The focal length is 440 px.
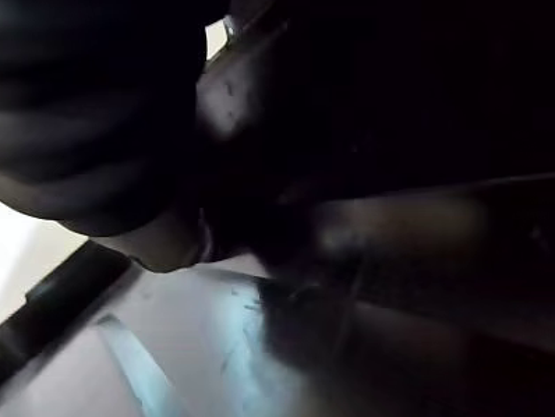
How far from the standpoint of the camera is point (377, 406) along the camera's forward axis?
0.05 m

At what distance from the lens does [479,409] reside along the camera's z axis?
45 millimetres

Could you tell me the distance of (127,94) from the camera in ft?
0.21

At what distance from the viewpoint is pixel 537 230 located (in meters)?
0.06

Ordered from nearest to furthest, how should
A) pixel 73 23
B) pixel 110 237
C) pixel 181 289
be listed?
pixel 73 23, pixel 110 237, pixel 181 289

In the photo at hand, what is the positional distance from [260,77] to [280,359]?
61mm

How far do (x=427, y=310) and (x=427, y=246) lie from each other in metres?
0.01

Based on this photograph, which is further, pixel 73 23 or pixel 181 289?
pixel 181 289

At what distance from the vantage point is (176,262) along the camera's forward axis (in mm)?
104

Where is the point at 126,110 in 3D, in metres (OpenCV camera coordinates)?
(-0.022, -0.014, 0.066)

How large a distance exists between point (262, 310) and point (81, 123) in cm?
4.4

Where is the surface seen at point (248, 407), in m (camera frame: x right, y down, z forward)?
(-0.004, 0.030, 0.067)

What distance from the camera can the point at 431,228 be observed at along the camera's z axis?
0.07m

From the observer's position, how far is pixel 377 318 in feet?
0.21

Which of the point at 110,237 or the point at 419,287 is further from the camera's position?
the point at 110,237

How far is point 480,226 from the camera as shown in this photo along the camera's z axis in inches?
2.41

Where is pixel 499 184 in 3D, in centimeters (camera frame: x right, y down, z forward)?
(3.3, -0.4, 6.4)

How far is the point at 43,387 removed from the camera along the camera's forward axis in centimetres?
11.6

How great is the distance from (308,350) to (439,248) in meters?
0.03

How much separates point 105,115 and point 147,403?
0.171 feet

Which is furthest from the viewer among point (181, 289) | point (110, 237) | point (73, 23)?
point (181, 289)

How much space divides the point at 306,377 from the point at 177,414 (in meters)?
0.03

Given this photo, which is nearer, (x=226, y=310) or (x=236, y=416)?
(x=236, y=416)
